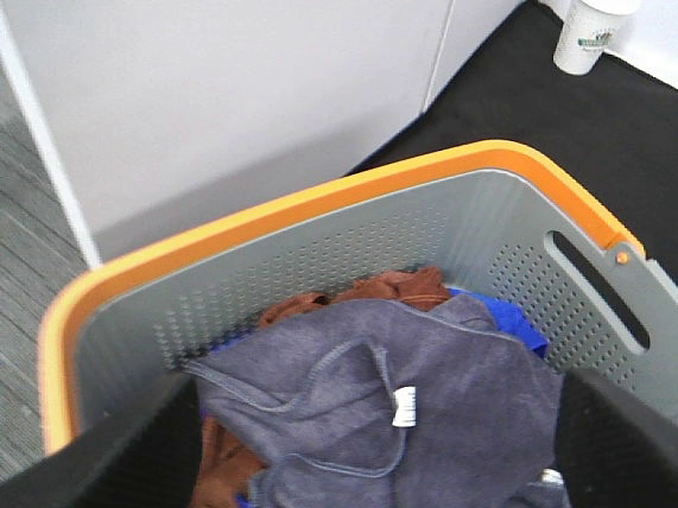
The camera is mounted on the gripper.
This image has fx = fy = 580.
<question>What's the left-right and up-down distance between where the gripper is pointing and the greyish-lavender towel at <357, 491> in millimetres? Roughly is fine.</question>
<answer>10 mm to the left / 214 mm down</answer>
<question>Depth of the greyish-lavender towel at <357, 491> from the viewer in millimetres? Roughly is fine.</question>
<answer>~396 mm</answer>
<question>Check the distance from my fingertips to the grey perforated basket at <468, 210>. Measure in millimetres. Roughly is fine.</question>
<answer>~405 mm</answer>
<question>For the next grasp on the blue cloth at <507, 315>, shift left or shift right?</question>
<answer>Right</answer>
<question>how much to nudge the hand left or right for the brown cloth at <420, 290>
Measure in millimetres. Roughly is fine.</question>
<answer>43 mm to the right</answer>
<question>The brown cloth at <420, 290> — how far ahead of the fingertips along the approach axis in millimetres? Roughly is fine.</question>
<answer>~369 mm</answer>
